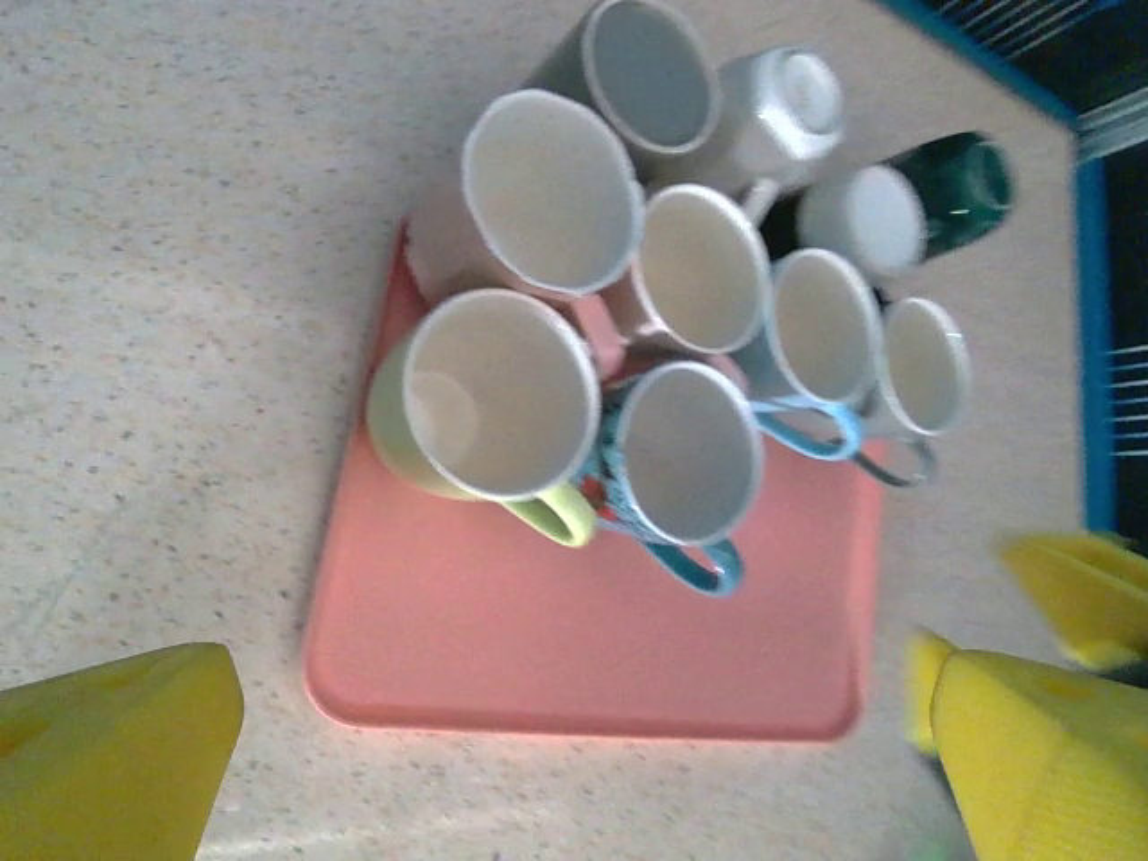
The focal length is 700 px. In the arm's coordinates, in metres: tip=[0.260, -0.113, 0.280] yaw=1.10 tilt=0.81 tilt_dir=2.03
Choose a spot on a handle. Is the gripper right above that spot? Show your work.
Handle: at (560, 512)
Where the gripper would land: (277, 574)
Offset right in the picture: about 0.094 m
Offset up in the picture: about 0.029 m
Picture right, in the arm's axes = (cos(yaw), sin(yaw)) = (cos(1.10), sin(1.10)) = (0.454, 0.891)
Picture up, in the arm's axes = (-sin(yaw), cos(yaw)) = (-0.891, 0.454)
Move = offset right * picture right + offset up * picture up = 0.094 * (0.454, 0.891) + 0.029 * (-0.891, 0.454) = (0.017, 0.097) m
Target = tip + move = (0.260, -0.113) + (0.017, 0.097) = (0.277, -0.016) m
Length of the move = sqrt(0.017^2 + 0.097^2) = 0.098 m
Lined up (within 0.02 m)? 0.098 >= 0.02, so no
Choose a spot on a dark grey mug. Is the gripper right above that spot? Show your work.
Dark grey mug: at (635, 63)
Where the gripper would land: (277, 574)
Offset right in the picture: about 0.117 m
Offset up in the picture: about 0.227 m
Picture right, in the arm's axes = (cos(yaw), sin(yaw)) = (cos(1.10), sin(1.10)) = (0.454, 0.891)
Picture up, in the arm's axes = (-sin(yaw), cos(yaw)) = (-0.891, 0.454)
Move = offset right * picture right + offset up * picture up = 0.117 * (0.454, 0.891) + 0.227 * (-0.891, 0.454) = (-0.149, 0.207) m
Target = tip + move = (0.260, -0.113) + (-0.149, 0.207) = (0.111, 0.094) m
Length of the move = sqrt((-0.149)^2 + 0.207^2) = 0.255 m
Lined up (within 0.02 m)? 0.255 >= 0.02, so no
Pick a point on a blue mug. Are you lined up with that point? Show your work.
Blue mug: at (675, 467)
Where the gripper would land: (277, 574)
Offset right in the picture: about 0.162 m
Offset up in the picture: about 0.051 m
Picture right, in the arm's axes = (cos(yaw), sin(yaw)) = (cos(1.10), sin(1.10)) = (0.454, 0.891)
Picture up, in the arm's axes = (-sin(yaw), cos(yaw)) = (-0.891, 0.454)
Move = offset right * picture right + offset up * picture up = 0.162 * (0.454, 0.891) + 0.051 * (-0.891, 0.454) = (0.028, 0.167) m
Target = tip + move = (0.260, -0.113) + (0.028, 0.167) = (0.288, 0.054) m
Length of the move = sqrt(0.028^2 + 0.167^2) = 0.169 m
Lined up (within 0.02 m)? 0.169 >= 0.02, so no
